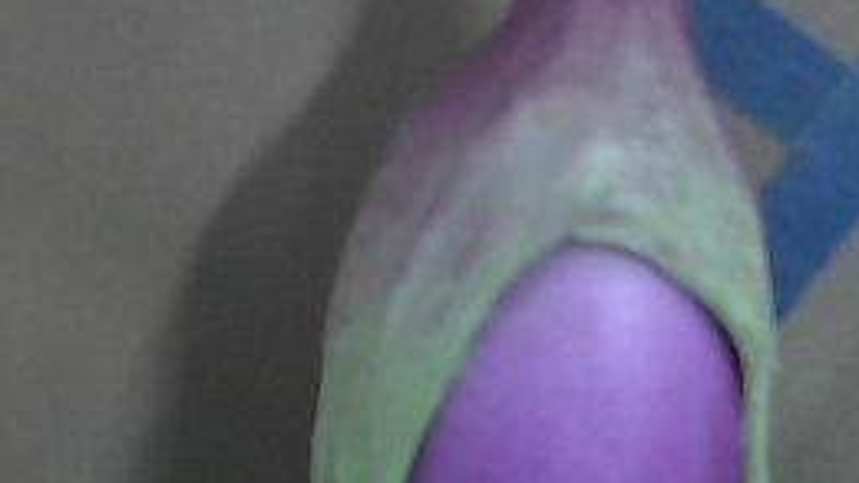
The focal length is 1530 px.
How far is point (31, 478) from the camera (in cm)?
15.5
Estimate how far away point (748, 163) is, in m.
0.153
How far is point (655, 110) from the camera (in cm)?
12.0
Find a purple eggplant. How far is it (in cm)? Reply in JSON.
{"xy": [546, 342], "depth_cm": 11.6}
